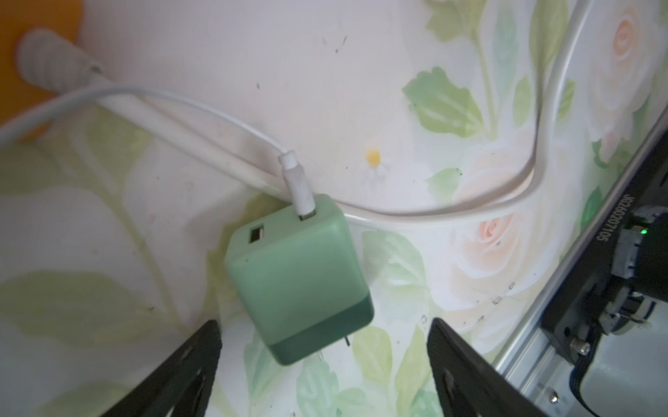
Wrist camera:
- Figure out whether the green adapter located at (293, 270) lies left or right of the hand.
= left
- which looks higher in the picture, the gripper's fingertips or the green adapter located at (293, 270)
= the green adapter located at (293, 270)
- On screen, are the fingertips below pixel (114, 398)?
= no
